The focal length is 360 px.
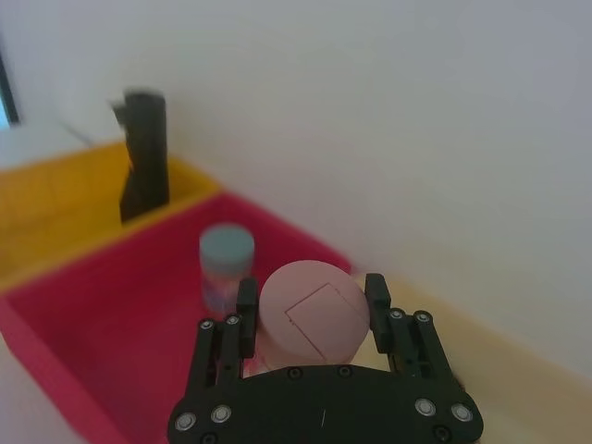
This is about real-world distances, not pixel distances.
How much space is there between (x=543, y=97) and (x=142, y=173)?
1.193 feet

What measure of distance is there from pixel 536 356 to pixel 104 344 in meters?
0.353

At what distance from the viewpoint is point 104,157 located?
463 millimetres

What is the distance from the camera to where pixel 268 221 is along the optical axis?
0.385 metres

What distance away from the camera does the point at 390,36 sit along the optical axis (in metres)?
0.259

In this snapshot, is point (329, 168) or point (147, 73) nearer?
point (329, 168)

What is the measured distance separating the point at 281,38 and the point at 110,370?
315mm

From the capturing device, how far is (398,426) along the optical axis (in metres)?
0.096

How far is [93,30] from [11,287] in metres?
0.374

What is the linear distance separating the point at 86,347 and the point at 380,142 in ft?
0.992

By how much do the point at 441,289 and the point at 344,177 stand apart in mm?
131

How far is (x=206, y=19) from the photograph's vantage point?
0.358m

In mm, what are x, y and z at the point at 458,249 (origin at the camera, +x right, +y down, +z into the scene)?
(130, 22, 294)

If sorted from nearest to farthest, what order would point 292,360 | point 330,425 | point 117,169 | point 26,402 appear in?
point 330,425 < point 292,360 < point 26,402 < point 117,169

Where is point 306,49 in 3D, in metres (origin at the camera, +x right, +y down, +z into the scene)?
(0.008, -0.145, 0.305)

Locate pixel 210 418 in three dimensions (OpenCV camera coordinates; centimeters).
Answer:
(-2.4, 5.5, 10.1)

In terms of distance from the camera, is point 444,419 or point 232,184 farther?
point 232,184

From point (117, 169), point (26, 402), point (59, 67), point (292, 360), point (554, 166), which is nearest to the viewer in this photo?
point (292, 360)

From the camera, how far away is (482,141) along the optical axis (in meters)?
0.251

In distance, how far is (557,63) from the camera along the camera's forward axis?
0.208 metres

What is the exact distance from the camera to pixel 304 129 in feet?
1.114

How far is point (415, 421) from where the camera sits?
98 mm

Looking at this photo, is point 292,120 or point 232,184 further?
point 232,184
